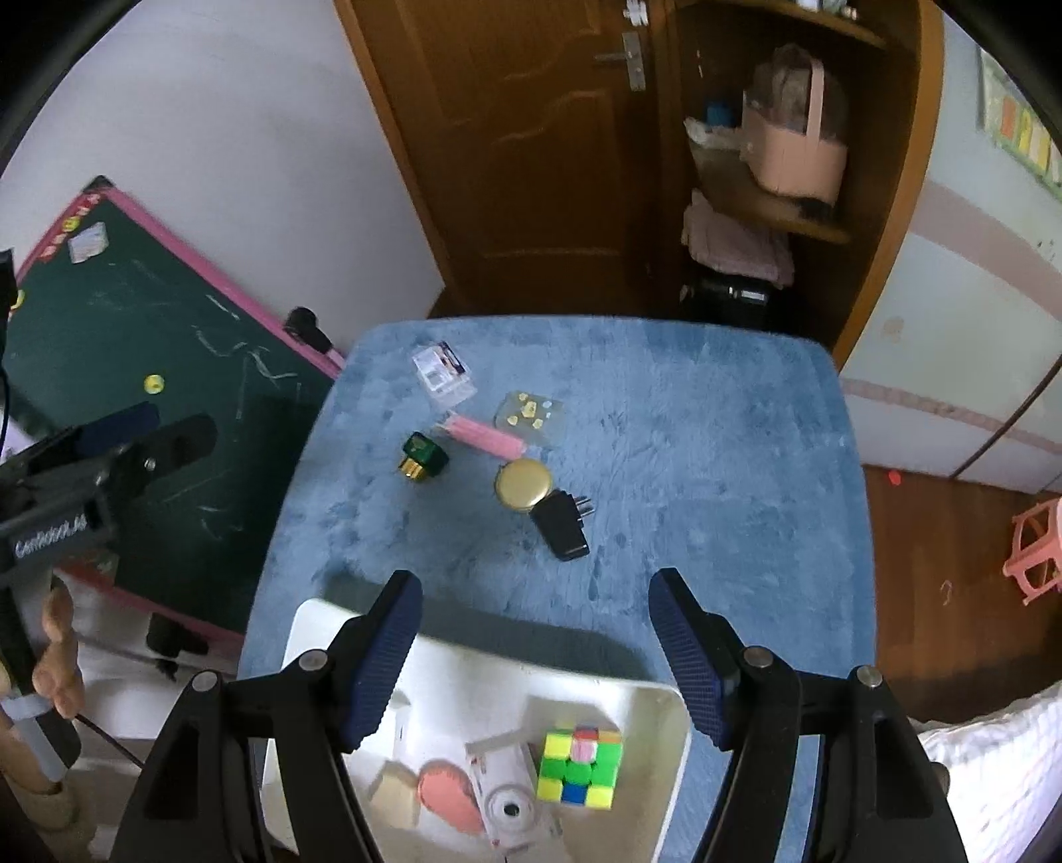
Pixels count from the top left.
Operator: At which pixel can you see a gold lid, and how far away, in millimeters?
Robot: (522, 484), 381mm
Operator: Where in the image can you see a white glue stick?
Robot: There isn't a white glue stick in this view.
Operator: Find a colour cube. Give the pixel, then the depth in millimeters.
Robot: (580, 767), 227mm
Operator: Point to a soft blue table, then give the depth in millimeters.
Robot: (697, 465), 373mm
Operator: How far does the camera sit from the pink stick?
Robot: 407mm
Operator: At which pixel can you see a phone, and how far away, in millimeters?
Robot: This photo doesn't show any phone.
